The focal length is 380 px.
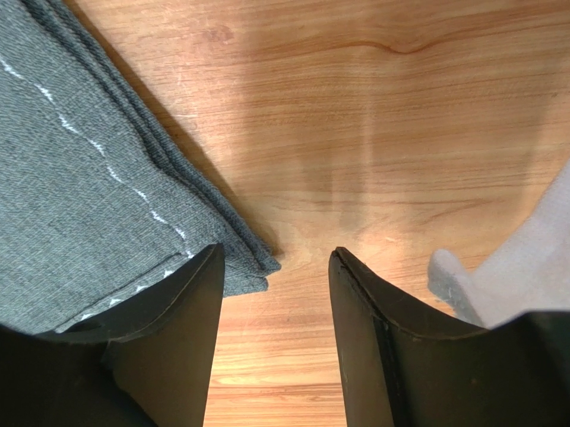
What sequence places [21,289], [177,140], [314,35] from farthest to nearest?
[21,289], [177,140], [314,35]

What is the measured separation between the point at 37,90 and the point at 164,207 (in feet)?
0.204

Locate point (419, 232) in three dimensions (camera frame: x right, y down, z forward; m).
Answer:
(0.056, 0.008, 0.162)

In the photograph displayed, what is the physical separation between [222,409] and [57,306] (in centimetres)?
12.1

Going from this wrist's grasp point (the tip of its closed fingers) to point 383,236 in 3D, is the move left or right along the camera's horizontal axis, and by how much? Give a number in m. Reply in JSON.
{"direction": "right", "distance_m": 0.046}

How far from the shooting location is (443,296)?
17.4 cm

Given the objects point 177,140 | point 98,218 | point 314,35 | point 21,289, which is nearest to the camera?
point 314,35

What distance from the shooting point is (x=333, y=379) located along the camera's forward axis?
221mm

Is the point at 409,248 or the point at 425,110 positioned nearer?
the point at 425,110

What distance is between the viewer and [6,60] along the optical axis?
12.8 cm

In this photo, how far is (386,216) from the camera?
0.519 ft

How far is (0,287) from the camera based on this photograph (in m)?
0.190

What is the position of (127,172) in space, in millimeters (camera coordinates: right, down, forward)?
(-63, -16, 151)

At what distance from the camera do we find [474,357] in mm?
44

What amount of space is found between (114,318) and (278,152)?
0.279ft

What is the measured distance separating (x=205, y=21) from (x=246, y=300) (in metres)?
0.124

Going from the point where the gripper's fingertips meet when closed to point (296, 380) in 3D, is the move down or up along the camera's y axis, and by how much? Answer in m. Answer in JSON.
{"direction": "down", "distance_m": 0.081}

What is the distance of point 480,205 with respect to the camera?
6.06 inches

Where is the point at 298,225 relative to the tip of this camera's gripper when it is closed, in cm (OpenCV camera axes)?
(1.0, -1.1, 1.3)

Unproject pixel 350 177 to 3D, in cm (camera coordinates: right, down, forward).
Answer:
(2.5, -1.4, 14.9)

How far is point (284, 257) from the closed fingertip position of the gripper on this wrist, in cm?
2.3

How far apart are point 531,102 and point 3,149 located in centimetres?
19.6

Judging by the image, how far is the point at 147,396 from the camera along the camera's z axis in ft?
0.219

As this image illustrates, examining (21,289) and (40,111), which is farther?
(21,289)

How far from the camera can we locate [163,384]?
7.5cm

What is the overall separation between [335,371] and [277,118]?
0.150m

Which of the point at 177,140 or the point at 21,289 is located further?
the point at 21,289
